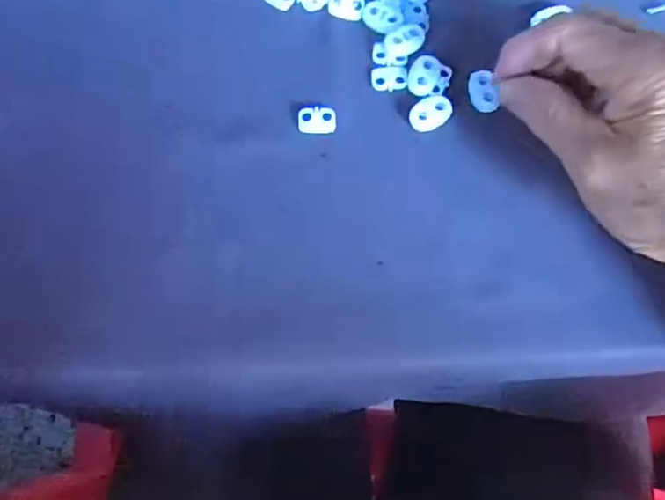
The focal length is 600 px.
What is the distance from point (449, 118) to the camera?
0.304 m

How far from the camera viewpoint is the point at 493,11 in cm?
32.7

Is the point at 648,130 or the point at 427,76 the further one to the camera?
the point at 427,76

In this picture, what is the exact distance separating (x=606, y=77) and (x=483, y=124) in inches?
2.97

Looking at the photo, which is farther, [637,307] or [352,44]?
[352,44]

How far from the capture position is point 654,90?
8.79 inches

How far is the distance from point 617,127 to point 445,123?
0.088m

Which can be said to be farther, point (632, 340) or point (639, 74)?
point (632, 340)

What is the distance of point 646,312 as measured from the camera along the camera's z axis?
0.937ft

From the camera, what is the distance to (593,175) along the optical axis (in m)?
0.247

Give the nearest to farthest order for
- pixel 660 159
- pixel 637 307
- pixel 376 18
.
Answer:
pixel 660 159, pixel 637 307, pixel 376 18

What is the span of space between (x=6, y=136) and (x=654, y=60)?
0.981ft

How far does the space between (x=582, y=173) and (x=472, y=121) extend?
72mm

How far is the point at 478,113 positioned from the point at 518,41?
4.8cm

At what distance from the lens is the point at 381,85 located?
311 millimetres

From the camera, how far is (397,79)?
31.1 cm

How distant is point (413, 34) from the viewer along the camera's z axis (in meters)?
0.310

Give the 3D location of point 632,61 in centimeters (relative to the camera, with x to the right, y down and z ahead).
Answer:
(11.4, -7.2, 23.0)

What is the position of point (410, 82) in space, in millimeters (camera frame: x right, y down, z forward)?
(40, -86, 308)

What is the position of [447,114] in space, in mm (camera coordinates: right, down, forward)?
(58, -68, 304)

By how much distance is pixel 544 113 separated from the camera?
10.21 inches

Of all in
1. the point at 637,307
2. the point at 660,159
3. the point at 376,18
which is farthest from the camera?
the point at 376,18

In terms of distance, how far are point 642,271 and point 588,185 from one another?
6.5cm
